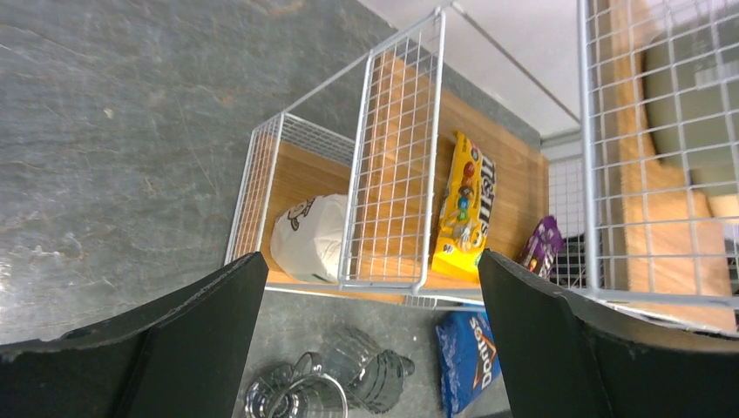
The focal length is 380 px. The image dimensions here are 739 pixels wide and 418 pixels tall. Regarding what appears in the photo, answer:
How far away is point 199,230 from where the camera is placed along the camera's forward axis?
434 millimetres

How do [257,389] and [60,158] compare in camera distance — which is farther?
[257,389]

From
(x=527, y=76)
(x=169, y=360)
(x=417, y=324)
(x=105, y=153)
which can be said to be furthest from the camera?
(x=527, y=76)

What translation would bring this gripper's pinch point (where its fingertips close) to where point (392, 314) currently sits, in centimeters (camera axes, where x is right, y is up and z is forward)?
(3.0, -15.3, 46.7)

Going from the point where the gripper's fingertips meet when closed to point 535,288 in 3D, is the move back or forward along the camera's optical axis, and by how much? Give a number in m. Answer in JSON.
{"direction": "back", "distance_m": 0.050}

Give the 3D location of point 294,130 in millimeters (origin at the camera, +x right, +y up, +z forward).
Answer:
(-114, 113, 532)

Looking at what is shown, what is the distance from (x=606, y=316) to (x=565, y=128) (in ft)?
3.555

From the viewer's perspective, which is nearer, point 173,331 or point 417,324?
point 173,331

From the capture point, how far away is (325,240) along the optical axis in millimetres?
399

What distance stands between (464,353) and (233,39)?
23.79 inches

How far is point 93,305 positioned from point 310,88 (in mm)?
380

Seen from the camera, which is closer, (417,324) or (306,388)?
(306,388)

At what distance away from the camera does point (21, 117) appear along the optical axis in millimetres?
343

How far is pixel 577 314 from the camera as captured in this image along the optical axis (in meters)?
0.082

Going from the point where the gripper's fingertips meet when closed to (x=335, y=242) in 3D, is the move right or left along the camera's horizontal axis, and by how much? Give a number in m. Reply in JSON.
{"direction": "left", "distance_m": 0.040}

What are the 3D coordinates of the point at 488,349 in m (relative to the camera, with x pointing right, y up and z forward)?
(0.211, -0.262, 0.701)

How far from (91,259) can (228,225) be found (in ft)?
0.457

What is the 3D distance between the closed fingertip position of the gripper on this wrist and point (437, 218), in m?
0.197

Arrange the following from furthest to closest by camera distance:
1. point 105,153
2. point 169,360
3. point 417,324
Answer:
point 417,324 > point 105,153 > point 169,360

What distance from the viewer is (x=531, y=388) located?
100 millimetres

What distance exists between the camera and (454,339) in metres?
0.644

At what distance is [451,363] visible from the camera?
25.10 inches

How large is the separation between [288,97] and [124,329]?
49.8 centimetres

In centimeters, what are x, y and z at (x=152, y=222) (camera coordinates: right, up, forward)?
(-24.0, -1.4, 40.4)

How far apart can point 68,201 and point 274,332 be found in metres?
0.265

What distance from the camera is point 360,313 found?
0.573m

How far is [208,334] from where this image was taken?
97 millimetres
